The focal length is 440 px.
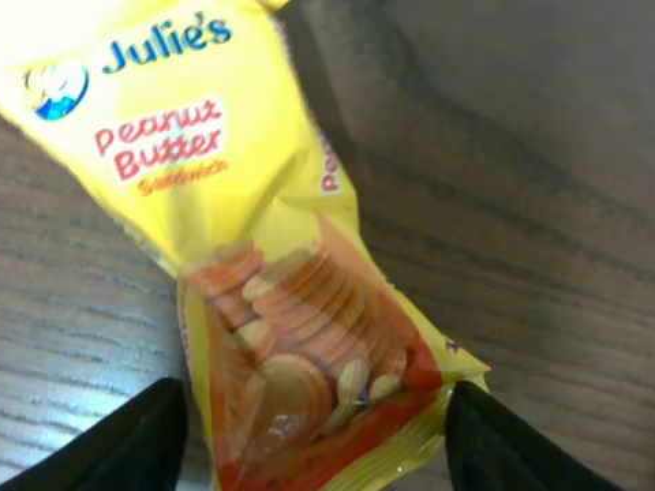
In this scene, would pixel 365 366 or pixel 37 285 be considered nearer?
pixel 365 366

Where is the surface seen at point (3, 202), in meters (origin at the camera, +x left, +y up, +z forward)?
(0.076, 0.010, 0.100)

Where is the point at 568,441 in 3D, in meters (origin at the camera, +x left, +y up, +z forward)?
(-0.064, -0.052, 0.118)

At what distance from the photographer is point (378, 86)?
0.368 ft

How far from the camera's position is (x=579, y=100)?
119mm

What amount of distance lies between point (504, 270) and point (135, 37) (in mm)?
98

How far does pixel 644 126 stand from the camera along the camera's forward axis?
0.399 feet

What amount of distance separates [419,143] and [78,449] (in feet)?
0.314

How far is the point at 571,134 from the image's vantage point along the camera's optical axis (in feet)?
0.390

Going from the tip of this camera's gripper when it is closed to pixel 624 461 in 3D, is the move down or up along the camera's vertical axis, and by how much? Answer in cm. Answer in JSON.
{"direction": "down", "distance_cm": 2.4}

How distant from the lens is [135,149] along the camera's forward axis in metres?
0.071

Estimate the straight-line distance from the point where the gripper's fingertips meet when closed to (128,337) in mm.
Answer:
46

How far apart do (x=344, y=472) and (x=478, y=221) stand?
0.069m

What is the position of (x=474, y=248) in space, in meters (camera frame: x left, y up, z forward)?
(-0.038, -0.001, 0.115)

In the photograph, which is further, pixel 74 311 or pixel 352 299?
pixel 74 311

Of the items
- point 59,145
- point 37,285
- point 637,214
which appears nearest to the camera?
point 59,145

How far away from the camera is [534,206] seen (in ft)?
0.386

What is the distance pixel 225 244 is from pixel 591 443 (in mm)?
112

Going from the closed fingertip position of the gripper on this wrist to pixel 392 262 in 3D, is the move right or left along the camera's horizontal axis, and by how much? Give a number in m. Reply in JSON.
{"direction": "right", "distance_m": 0.020}

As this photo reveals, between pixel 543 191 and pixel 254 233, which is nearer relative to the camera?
pixel 254 233

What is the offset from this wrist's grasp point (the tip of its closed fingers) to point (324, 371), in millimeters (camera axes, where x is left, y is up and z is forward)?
(-3, 12, -19)

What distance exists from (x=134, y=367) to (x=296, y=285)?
54 mm

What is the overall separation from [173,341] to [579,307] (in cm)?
10.5

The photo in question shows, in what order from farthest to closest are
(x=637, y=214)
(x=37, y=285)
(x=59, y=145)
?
(x=637, y=214)
(x=37, y=285)
(x=59, y=145)

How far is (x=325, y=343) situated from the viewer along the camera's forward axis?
7.7cm

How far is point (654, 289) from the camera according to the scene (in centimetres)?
12.2

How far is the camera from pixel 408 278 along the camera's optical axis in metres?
0.113
